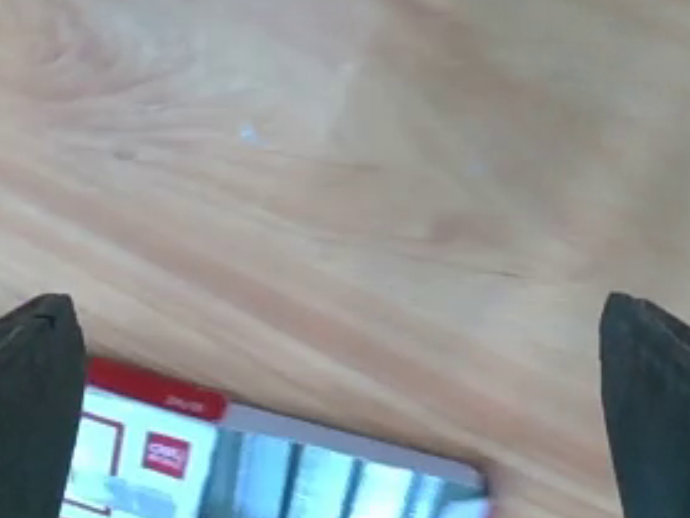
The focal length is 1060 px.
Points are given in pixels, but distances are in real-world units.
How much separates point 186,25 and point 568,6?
0.073 metres

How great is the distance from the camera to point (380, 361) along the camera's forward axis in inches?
9.02

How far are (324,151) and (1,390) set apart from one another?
10.7 centimetres

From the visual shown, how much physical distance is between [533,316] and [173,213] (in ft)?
0.256

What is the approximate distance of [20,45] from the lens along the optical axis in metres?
0.214

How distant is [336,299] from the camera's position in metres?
0.225

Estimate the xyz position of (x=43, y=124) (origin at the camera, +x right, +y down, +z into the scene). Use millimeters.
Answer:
(-63, -28, 221)

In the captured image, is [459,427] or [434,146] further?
[459,427]

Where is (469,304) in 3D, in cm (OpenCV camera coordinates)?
(2.6, 0.9, 21.9)

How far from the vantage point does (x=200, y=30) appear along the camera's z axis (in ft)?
0.674

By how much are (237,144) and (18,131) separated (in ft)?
0.159

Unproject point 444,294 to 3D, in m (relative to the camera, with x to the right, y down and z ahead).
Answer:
(0.021, 0.007, 0.219)

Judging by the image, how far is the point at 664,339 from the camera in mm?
121

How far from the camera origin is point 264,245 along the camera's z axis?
0.223m

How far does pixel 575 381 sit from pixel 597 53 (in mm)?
70

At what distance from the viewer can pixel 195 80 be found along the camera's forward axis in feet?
0.689

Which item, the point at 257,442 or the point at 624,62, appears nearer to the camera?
the point at 624,62

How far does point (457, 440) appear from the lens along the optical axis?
0.766 feet

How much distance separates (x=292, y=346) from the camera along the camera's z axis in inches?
9.12

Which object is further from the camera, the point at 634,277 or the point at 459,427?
the point at 459,427
